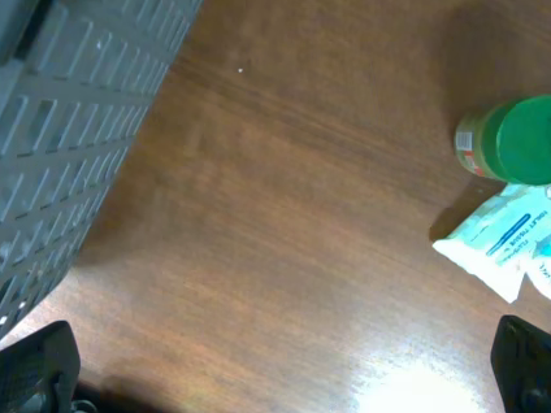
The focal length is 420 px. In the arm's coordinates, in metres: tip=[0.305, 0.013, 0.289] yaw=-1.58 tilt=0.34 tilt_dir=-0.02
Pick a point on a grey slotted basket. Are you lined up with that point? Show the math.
Grey slotted basket: at (20, 134)
Where the gripper would land: (287, 193)
Offset right in the image ≈ -0.108 m
Offset up in the image ≈ 0.048 m
Image right, in the arm's axes = (cos(yaw), sin(yaw)) = (cos(-1.58), sin(-1.58)) = (-0.009, -1.000)
Image up, in the arm's axes = (-sin(yaw), cos(yaw)) = (1.000, -0.009)
Move = offset right · image right + offset up · image up = -0.108 · (-0.009, -1.000) + 0.048 · (1.000, -0.009) = (0.049, 0.108) m
Goal = tip + move = (0.305, 0.013) + (0.049, 0.108) = (0.354, 0.121) m
Distance to move = √(0.049² + 0.108²) = 0.119 m
Lined up (within 0.02 m)? 0.119 ≥ 0.02, so no
